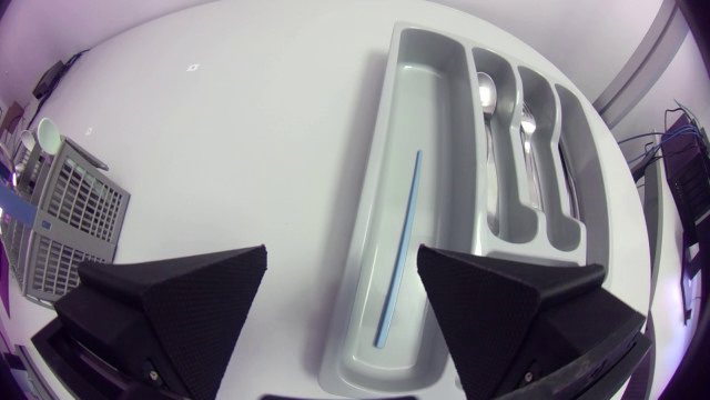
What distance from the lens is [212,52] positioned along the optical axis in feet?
1.009

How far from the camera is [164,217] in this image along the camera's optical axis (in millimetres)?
204

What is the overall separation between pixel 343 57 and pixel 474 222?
0.828 ft

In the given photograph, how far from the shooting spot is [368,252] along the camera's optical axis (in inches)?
7.51

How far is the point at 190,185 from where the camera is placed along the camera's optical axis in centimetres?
21.8

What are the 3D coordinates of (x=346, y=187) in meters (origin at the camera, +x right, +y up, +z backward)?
(0.002, 0.000, -0.220)

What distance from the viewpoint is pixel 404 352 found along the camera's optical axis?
16.2 centimetres

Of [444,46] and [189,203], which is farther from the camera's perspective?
[444,46]

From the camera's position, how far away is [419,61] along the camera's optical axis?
0.278 meters

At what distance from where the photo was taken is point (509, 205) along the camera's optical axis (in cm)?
20.4

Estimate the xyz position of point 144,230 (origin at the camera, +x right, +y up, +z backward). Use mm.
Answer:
(-205, -44, -196)

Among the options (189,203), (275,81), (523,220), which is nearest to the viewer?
(523,220)

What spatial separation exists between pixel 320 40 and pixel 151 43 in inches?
15.06

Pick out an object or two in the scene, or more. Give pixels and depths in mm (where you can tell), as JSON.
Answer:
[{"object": "basket", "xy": [67, 200]}, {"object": "blue straw", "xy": [401, 250], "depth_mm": 193}]

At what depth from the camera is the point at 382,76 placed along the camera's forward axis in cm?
28.1

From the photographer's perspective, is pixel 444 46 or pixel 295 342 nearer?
pixel 295 342

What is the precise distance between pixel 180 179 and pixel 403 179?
0.727 feet

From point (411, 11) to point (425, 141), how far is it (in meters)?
0.299
